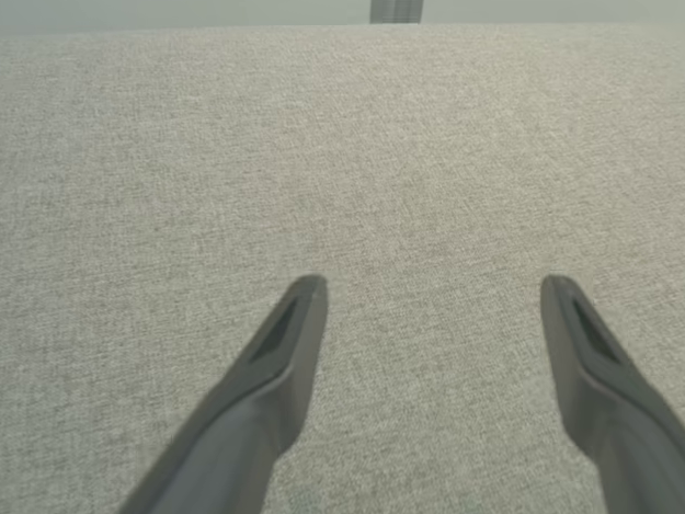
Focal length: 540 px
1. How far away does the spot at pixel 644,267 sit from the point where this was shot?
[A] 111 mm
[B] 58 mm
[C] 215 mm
[C] 215 mm
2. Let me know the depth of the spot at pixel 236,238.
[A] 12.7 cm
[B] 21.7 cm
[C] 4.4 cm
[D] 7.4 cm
[B] 21.7 cm
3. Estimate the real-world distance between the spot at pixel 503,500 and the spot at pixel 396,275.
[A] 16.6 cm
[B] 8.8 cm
[B] 8.8 cm
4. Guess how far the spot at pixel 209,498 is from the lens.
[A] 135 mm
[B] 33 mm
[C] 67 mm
[C] 67 mm
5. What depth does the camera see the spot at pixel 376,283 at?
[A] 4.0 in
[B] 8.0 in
[B] 8.0 in
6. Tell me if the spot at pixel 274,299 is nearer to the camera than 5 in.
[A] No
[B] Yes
[A] No
